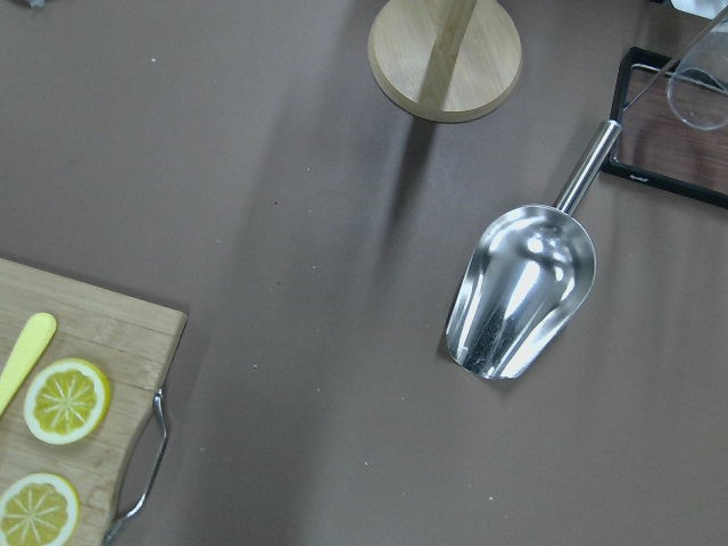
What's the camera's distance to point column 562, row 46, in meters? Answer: Around 0.526 meters.
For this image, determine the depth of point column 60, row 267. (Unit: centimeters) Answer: Around 44.3 centimeters.
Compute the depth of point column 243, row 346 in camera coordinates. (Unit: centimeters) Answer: Around 43.7 centimeters.
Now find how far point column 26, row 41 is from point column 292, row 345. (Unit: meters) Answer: Around 0.384 meters.
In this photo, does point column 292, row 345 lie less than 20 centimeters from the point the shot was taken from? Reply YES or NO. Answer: NO.
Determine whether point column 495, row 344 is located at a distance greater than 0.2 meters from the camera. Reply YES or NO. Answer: YES.
